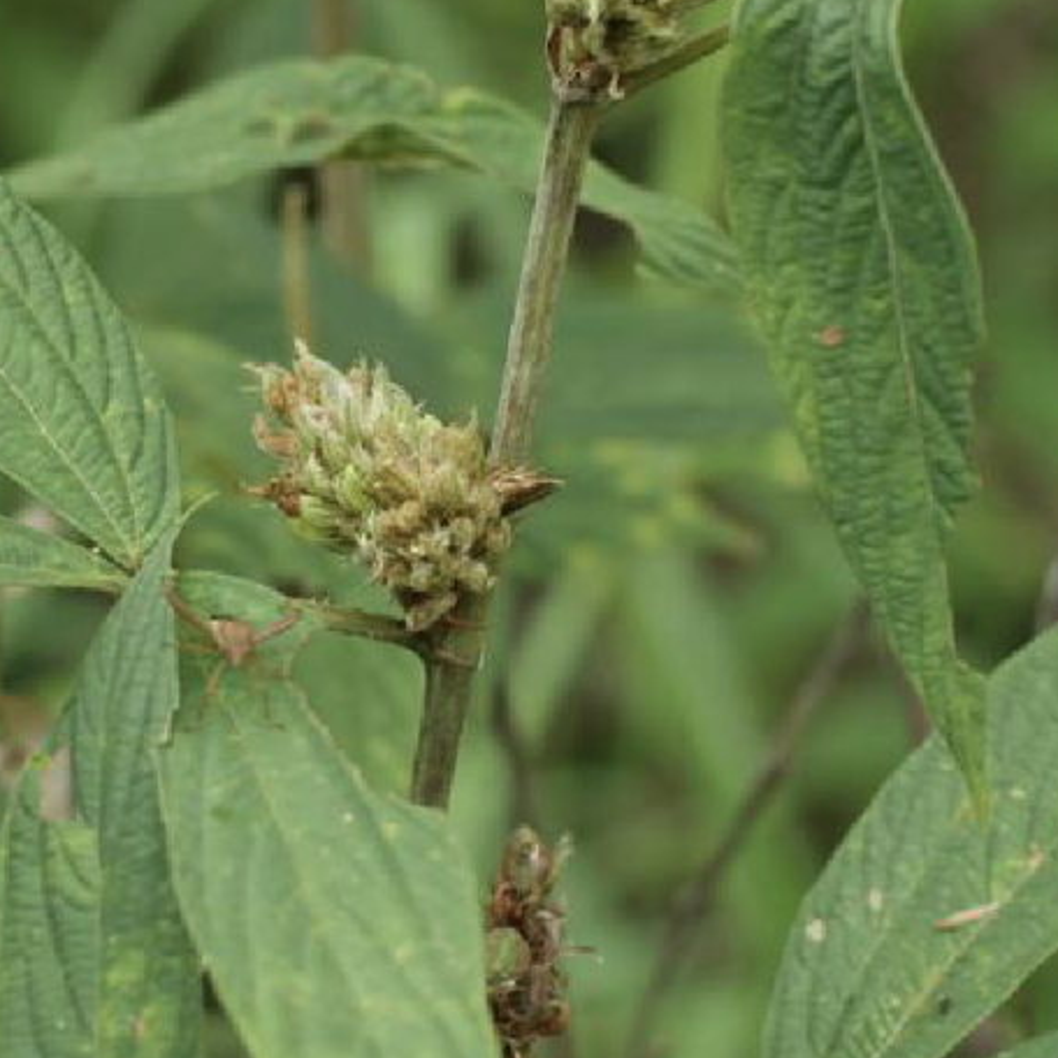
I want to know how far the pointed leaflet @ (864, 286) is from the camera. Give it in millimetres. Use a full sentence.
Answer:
In this image, the depth of the pointed leaflet @ (864, 286) is roughly 339 millimeters.
